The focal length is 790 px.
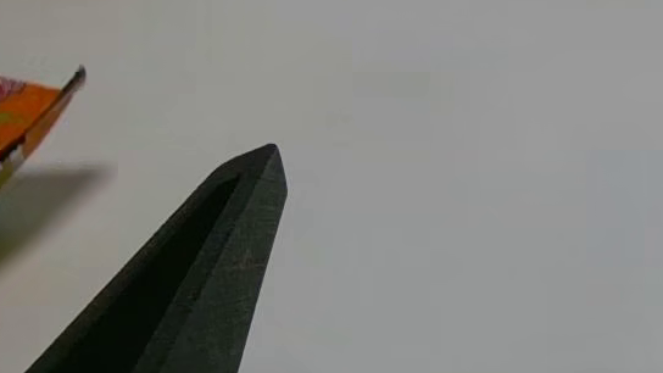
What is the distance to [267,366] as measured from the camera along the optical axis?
25.0cm

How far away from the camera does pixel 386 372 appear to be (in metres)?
0.240

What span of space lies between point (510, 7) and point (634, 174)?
0.492ft

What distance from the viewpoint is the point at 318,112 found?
0.355 meters

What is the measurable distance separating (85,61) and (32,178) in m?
0.091

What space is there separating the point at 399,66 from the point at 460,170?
3.32 inches

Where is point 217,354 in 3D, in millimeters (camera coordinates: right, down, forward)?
(-13, 20, 98)

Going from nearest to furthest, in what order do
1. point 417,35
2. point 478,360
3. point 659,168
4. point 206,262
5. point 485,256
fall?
point 206,262, point 478,360, point 485,256, point 659,168, point 417,35

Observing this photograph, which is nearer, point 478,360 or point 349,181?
point 478,360

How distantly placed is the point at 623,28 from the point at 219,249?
0.337 m

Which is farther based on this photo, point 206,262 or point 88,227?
point 88,227

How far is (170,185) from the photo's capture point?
1.066 ft

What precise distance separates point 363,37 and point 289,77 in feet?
0.156

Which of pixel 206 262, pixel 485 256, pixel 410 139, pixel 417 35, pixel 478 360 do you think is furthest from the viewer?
pixel 417 35

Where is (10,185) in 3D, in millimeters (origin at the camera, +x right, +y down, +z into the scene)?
(-118, 0, 334)

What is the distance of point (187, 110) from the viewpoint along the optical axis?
1.203ft

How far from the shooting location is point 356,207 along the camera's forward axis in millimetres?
302

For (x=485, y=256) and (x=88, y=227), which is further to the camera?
(x=88, y=227)

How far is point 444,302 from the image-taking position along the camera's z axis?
25.9 centimetres

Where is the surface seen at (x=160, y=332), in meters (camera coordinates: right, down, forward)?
(-0.017, 0.015, 0.088)

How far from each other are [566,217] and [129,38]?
244 mm

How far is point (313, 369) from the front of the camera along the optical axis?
0.807 feet

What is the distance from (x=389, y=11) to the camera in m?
0.420
